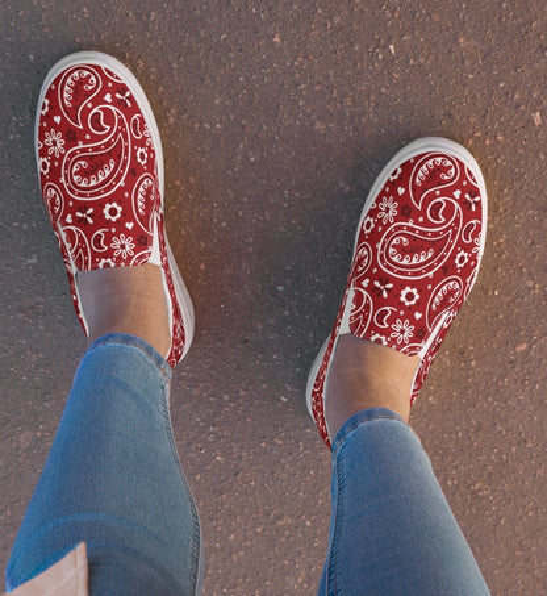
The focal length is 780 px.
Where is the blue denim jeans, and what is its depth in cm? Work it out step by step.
Position in the image: (161, 515)
Endpoints: (46, 467), (460, 534)
Size in the image = √((460 − 46)² + (534 − 467)²) = 419 px
True size ≈ 26.4 cm
Distance from the camera = focal length × true size ÷ size in the image = 780 × 26.4 ÷ 419 = 49.1 cm
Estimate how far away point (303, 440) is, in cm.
65.8
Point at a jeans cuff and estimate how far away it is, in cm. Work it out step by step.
Position in the image: (138, 345)
Endpoints: (101, 336), (171, 369)
Size in the image = √((171 − 101)² + (369 − 336)²) = 77 px
True size ≈ 5.6 cm
Distance from the camera = focal length × true size ÷ size in the image = 780 × 5.6 ÷ 77 = 56.7 cm
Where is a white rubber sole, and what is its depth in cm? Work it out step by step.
Position in the image: (367, 205)
Endpoints: (309, 413), (451, 142)
Size in the image = √((451 − 309)² + (413 − 142)²) = 306 px
True size ≈ 23.7 cm
Distance from the camera = focal length × true size ÷ size in the image = 780 × 23.7 ÷ 306 = 60.4 cm
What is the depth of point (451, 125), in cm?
60.9
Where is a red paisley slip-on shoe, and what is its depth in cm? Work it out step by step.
Position in the image: (105, 180)
Endpoints: (69, 57), (171, 365)
Size in the image = √((171 − 69)² + (365 − 57)²) = 324 px
True size ≈ 25.2 cm
Distance from the camera = focal length × true size ÷ size in the image = 780 × 25.2 ÷ 324 = 60.7 cm
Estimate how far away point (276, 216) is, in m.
0.621
